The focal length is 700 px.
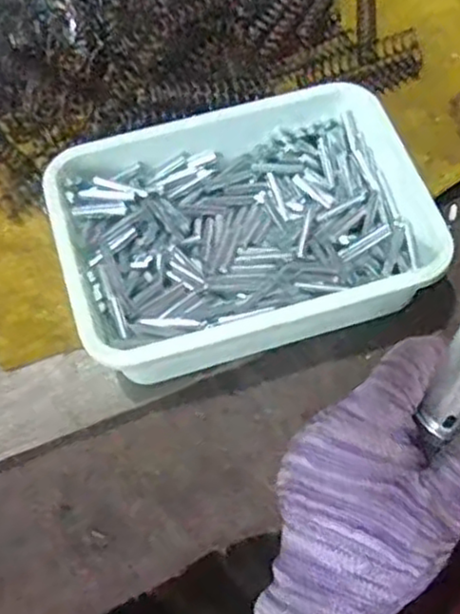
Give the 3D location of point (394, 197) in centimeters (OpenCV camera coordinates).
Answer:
(8.3, -5.5, 35.6)

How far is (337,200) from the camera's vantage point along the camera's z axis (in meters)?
0.373

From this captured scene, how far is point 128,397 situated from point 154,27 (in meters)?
0.216

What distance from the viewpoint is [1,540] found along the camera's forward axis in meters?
0.304

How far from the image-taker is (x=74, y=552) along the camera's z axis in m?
0.301

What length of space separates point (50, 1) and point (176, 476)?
27.7 cm

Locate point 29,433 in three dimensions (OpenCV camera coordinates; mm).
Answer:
(-94, 60, 329)

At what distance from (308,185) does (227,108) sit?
0.058 m

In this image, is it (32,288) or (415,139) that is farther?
(415,139)

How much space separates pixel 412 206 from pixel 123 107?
0.539 feet

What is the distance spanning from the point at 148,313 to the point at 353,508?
0.460 feet

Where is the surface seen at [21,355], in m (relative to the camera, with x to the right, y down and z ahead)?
(-0.100, 0.024, 0.341)

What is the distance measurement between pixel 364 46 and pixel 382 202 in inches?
5.00

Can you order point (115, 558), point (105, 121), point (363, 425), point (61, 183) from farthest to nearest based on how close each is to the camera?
point (105, 121), point (61, 183), point (115, 558), point (363, 425)

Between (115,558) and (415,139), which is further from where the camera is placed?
(415,139)

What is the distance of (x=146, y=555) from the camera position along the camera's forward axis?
11.83 inches

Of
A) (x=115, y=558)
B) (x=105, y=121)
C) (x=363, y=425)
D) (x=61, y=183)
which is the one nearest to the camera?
(x=363, y=425)

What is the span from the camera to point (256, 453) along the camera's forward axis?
32.0cm

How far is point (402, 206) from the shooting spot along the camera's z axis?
0.350 metres

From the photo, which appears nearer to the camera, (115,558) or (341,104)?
(115,558)

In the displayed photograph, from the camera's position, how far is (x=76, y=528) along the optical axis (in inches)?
12.09

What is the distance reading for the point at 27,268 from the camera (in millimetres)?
372

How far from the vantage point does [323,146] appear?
38.1cm
